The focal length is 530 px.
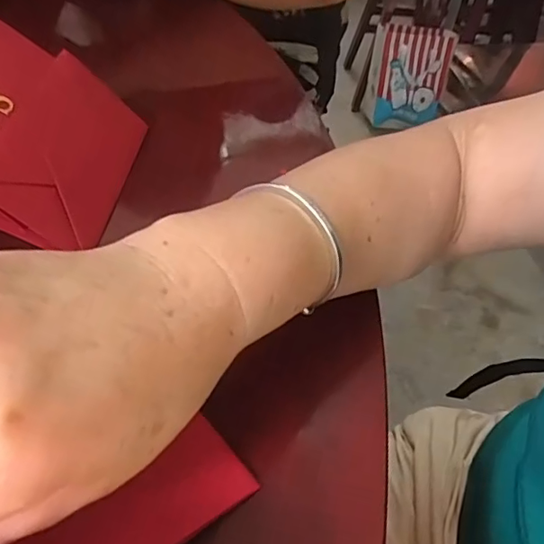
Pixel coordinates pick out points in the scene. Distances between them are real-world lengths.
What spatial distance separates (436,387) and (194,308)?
48.39 inches

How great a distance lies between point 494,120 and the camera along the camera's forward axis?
0.265 m

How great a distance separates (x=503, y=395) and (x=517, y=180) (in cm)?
115.2

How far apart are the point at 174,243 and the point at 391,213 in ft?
0.356

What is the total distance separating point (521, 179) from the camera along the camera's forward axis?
251 millimetres

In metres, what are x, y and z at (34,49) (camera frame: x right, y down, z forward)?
(-0.151, -0.140, 0.356)

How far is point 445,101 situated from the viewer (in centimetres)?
229.4

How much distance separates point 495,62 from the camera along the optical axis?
250.6cm

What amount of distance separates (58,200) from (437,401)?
1.171m

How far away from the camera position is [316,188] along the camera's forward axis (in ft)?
0.743

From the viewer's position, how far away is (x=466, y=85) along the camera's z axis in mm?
2369

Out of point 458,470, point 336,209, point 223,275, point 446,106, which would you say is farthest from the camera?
point 446,106

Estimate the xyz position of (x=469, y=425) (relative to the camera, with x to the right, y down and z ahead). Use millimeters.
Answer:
(184, 145, 471)

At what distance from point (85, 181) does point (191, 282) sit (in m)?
0.183

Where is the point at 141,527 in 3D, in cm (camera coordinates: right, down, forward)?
(-4.9, 9.8, 19.4)

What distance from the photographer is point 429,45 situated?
2.000 meters

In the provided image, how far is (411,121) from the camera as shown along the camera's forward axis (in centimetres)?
210.2

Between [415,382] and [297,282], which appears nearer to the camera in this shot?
[297,282]

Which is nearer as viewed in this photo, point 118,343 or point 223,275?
point 118,343

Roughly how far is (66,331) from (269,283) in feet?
0.231

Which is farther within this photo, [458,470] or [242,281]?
[458,470]

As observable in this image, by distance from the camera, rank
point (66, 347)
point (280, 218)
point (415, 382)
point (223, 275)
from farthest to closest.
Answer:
1. point (415, 382)
2. point (280, 218)
3. point (223, 275)
4. point (66, 347)

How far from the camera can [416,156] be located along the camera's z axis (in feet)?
0.872
